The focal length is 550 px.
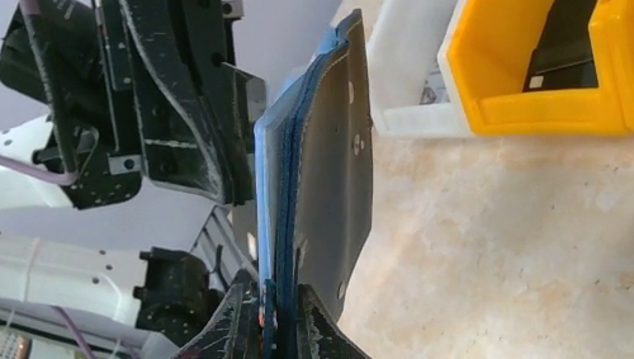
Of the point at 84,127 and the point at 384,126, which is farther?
the point at 384,126

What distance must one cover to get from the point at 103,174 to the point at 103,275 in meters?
0.174

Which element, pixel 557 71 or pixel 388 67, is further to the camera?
pixel 388 67

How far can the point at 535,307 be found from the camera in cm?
35.6

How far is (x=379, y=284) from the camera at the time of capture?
48.9cm

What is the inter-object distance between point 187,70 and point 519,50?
274 millimetres

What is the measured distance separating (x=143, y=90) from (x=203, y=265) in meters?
0.340

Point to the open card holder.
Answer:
(326, 163)

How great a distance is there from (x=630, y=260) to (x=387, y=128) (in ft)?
0.803

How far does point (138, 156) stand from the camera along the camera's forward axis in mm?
304

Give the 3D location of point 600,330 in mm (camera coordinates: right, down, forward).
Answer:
(163, 87, 317)

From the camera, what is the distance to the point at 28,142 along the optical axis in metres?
0.409

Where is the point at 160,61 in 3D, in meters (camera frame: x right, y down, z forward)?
(-0.077, -0.057, 0.270)

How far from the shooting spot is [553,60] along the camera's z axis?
41.9 centimetres

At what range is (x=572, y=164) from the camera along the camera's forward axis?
1.244 ft

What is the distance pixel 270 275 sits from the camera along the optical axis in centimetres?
12.0

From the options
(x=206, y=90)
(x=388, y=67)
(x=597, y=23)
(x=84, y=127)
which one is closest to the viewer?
(x=206, y=90)

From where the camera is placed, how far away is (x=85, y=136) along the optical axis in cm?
37.3
